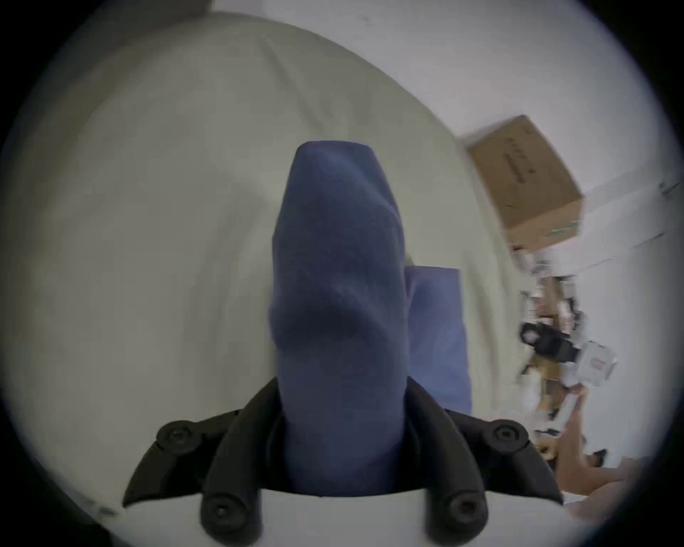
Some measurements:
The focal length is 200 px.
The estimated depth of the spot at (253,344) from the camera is 104 millimetres.
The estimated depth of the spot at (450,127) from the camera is 813 millimetres.
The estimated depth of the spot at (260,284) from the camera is 115 millimetres.
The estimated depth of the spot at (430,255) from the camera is 224 millimetres.
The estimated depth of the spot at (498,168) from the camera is 803 millimetres.
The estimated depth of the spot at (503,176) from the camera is 781 millimetres.
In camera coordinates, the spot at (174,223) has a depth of 92 millimetres.
